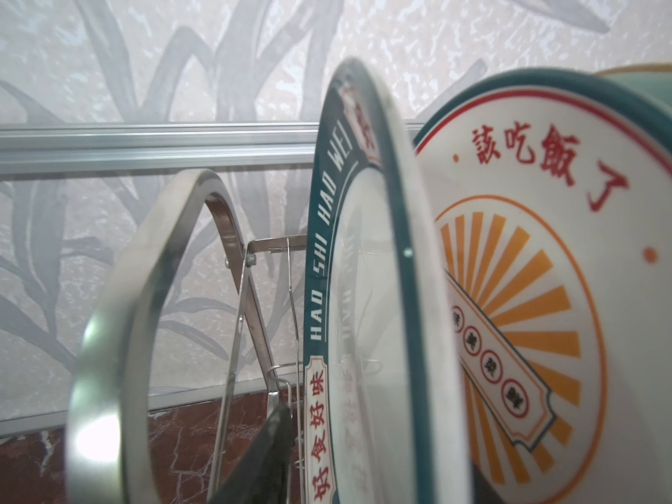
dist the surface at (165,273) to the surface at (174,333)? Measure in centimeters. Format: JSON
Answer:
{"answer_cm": 40.1}
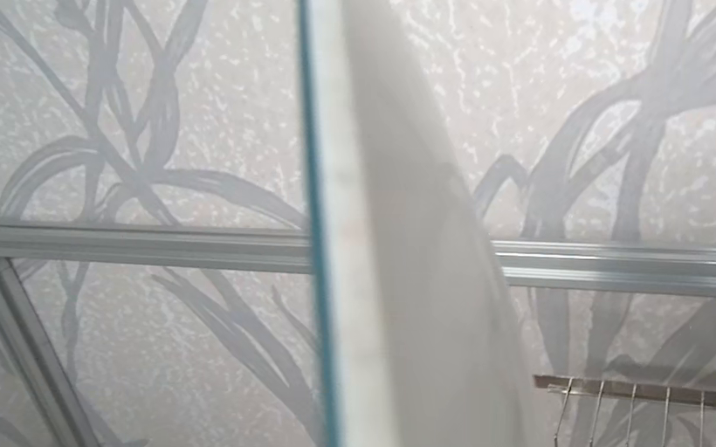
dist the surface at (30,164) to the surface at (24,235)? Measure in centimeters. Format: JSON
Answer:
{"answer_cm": 7.4}
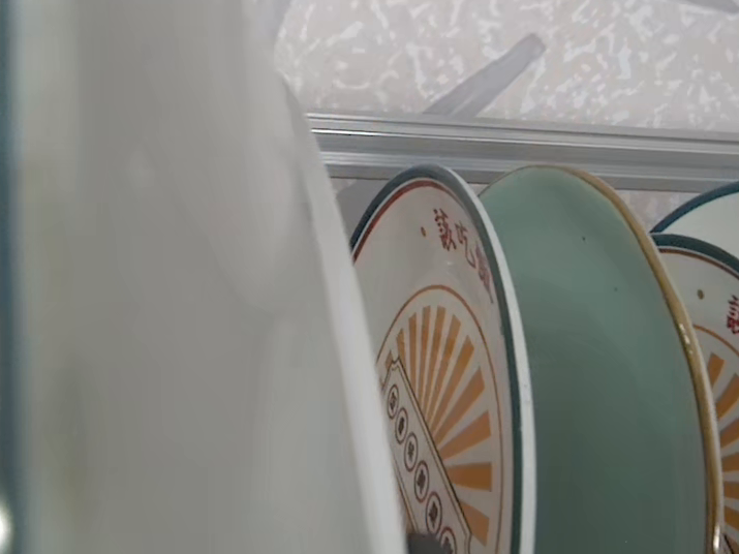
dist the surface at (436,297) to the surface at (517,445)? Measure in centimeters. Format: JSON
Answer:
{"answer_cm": 10.5}
